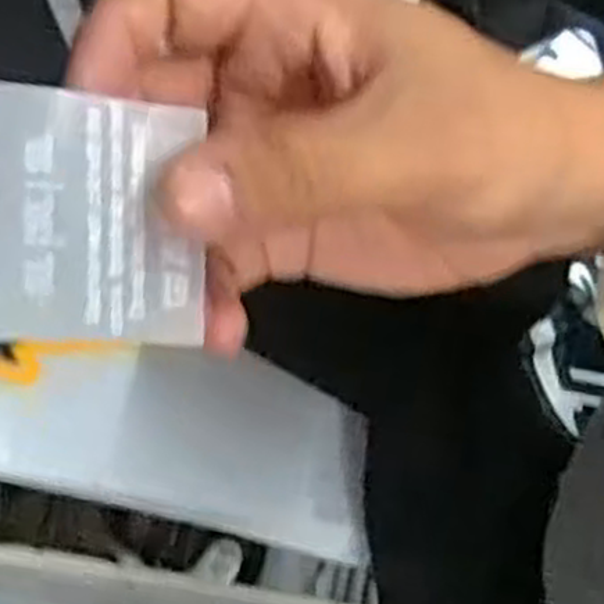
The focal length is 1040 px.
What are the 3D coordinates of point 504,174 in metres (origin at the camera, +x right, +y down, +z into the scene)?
(0.047, -0.030, 0.243)

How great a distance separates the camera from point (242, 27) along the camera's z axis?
25.5 cm

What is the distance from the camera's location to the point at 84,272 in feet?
0.731

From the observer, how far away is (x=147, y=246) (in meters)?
0.231

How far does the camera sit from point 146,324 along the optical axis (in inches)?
9.05

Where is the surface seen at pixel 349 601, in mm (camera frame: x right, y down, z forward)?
(30, 186, 642)

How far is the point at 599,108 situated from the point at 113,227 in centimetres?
13.3

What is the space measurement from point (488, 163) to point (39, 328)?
4.19 inches

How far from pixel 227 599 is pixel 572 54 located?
42.4 centimetres

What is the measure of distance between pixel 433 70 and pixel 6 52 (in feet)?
1.262

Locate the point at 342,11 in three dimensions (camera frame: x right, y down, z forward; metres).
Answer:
(0.010, -0.070, 0.251)

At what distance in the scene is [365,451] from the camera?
0.656m

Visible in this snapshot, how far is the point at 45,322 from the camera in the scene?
0.718ft

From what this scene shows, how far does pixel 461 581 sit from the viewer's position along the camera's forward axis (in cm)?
64.2

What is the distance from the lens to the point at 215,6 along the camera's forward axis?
254mm

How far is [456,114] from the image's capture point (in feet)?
0.776
